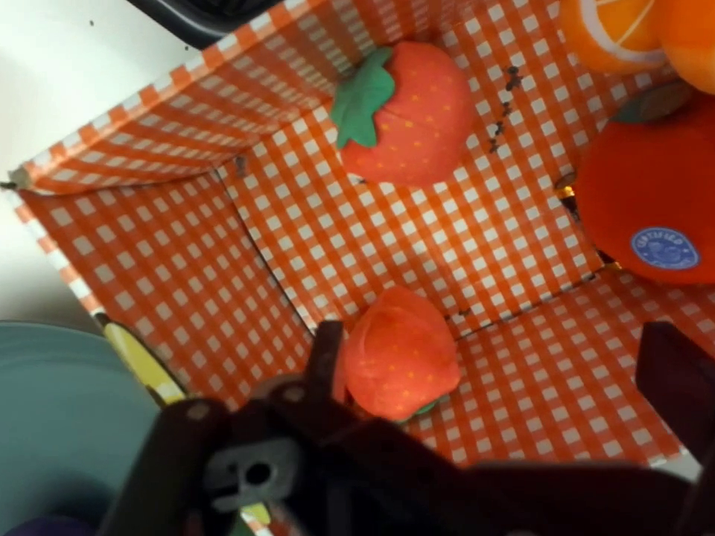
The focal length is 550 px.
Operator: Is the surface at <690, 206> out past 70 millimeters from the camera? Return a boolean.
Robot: true
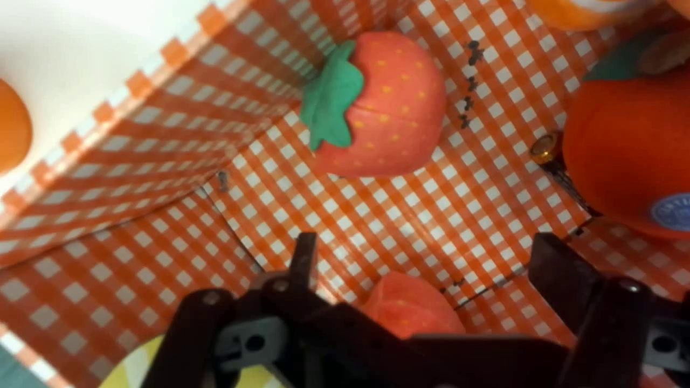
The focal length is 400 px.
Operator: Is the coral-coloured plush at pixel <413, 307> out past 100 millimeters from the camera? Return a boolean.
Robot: true
